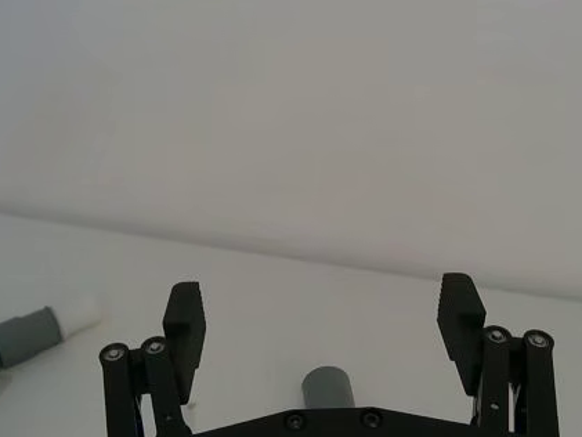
> In the actual world, the surface at (54, 53) is how far from the surface at (259, 432), in cm? Format: JSON
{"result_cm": 41.0}
> Given the surface at (259, 432) and the surface at (391, 112), return the one farther from the camera. Format: JSON
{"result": "surface at (391, 112)"}
> What depth does the camera see the surface at (201, 255) at, in cm? Format: JSON
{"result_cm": 43.8}
> Check which of the surface at (296, 65) and the surface at (448, 371) is farther from the camera. Format: JSON
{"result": "surface at (296, 65)"}
> Which is at less depth: the surface at (577, 98) or the surface at (54, 53)? Format: JSON
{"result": "surface at (577, 98)"}
> How far from the surface at (296, 65) is the surface at (448, 371), in cm? Format: JSON
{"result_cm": 22.8}
